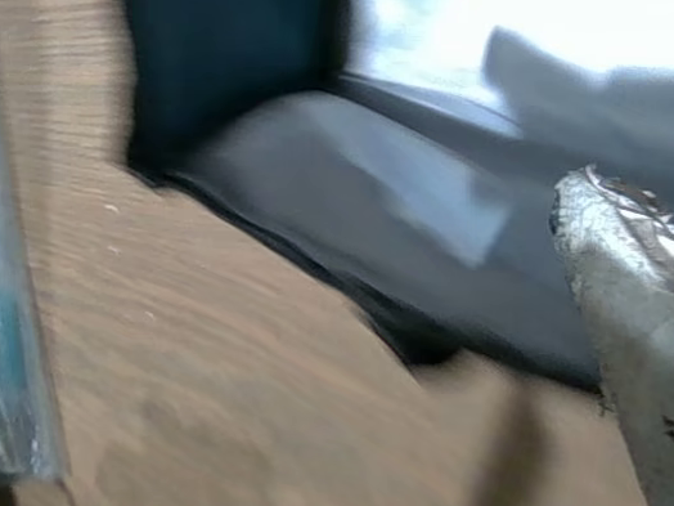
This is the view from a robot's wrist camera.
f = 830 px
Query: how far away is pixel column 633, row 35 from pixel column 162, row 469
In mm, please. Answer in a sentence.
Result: The distance of pixel column 162, row 469 from pixel column 633, row 35 is about 381 millimeters.
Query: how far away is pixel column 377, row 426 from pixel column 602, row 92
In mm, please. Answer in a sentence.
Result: The distance of pixel column 602, row 92 from pixel column 377, row 426 is about 204 millimeters.
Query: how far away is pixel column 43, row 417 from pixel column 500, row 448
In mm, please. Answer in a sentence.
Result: The distance of pixel column 500, row 448 from pixel column 43, row 417 is about 312 millimeters.
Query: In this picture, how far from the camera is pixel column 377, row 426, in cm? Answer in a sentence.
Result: The depth of pixel column 377, row 426 is 45.1 centimeters.
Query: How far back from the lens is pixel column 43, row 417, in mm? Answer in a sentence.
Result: Pixel column 43, row 417 appears at a camera distance of 555 millimeters.
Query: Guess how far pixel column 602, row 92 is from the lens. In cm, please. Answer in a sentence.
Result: From the viewpoint of this photo, pixel column 602, row 92 is 35.0 centimeters away.
